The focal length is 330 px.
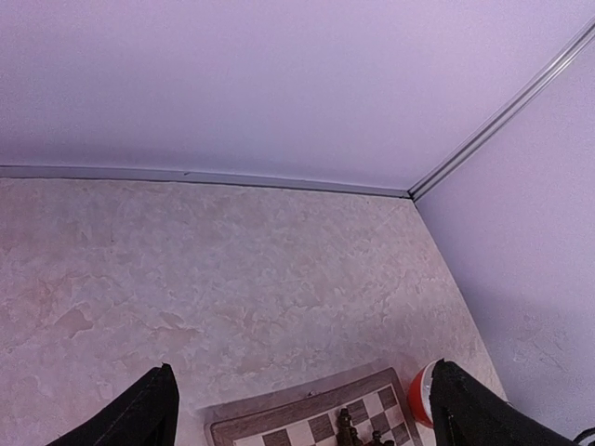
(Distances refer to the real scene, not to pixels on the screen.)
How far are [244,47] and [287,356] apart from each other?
0.39m

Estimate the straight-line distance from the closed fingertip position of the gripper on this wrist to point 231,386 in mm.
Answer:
286

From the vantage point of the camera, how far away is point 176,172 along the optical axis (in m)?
0.48

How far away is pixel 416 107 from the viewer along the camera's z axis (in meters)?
0.57

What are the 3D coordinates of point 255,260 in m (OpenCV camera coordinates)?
(-0.061, 0.052, 0.456)

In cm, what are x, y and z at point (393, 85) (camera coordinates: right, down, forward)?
(15.8, -23.0, 49.7)

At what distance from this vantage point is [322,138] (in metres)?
0.56

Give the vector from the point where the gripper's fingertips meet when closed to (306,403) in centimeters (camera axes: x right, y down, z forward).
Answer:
(0.8, 15.9, 25.0)

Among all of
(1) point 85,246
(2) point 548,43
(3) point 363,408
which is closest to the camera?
(1) point 85,246

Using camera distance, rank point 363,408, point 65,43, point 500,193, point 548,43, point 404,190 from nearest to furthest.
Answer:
point 65,43
point 363,408
point 548,43
point 500,193
point 404,190

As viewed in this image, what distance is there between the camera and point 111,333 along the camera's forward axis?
0.966ft

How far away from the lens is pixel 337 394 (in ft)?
1.22

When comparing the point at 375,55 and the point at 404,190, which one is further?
the point at 404,190

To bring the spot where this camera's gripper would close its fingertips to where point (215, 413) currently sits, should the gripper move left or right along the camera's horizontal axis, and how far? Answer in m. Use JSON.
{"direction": "left", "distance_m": 0.091}

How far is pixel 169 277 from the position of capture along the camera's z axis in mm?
371

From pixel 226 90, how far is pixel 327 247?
0.983 ft

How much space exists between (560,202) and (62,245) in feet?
3.03

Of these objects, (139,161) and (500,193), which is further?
(500,193)

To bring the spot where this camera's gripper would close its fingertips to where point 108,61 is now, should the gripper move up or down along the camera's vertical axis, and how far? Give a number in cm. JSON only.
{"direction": "up", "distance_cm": 23.0}

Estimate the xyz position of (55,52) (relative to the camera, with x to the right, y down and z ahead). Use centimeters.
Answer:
(-25.8, -18.2, 24.8)

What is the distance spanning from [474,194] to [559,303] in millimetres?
357

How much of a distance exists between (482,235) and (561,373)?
425mm

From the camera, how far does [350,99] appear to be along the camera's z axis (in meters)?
0.50

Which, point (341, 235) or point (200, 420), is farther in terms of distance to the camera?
point (341, 235)

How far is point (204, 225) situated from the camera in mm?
442

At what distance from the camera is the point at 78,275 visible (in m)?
0.30

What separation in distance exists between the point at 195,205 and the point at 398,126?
41.0cm
